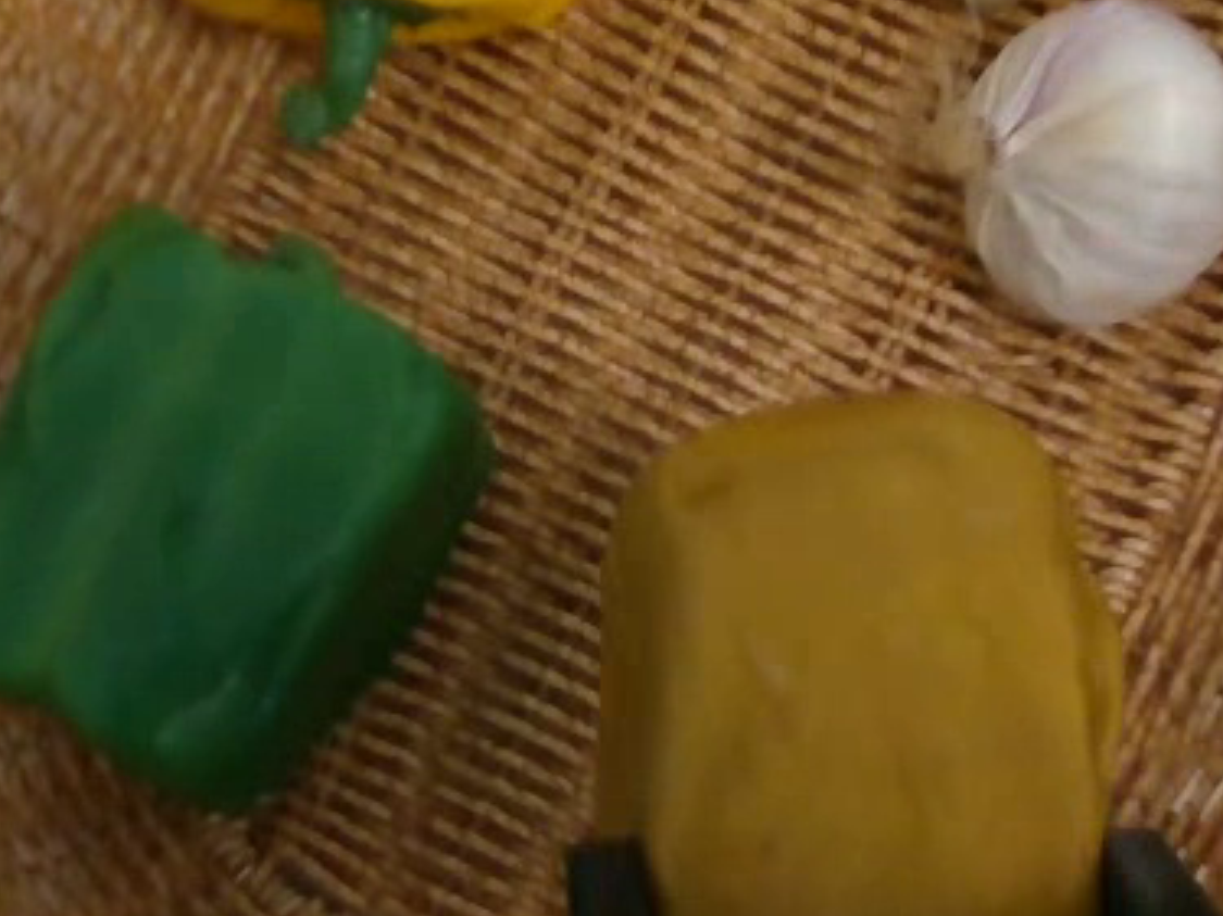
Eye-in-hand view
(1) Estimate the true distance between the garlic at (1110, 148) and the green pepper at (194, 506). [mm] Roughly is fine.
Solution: 145 mm.
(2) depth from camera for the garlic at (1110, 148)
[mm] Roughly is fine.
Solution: 295 mm.
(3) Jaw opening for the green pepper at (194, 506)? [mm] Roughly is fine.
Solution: 71 mm.
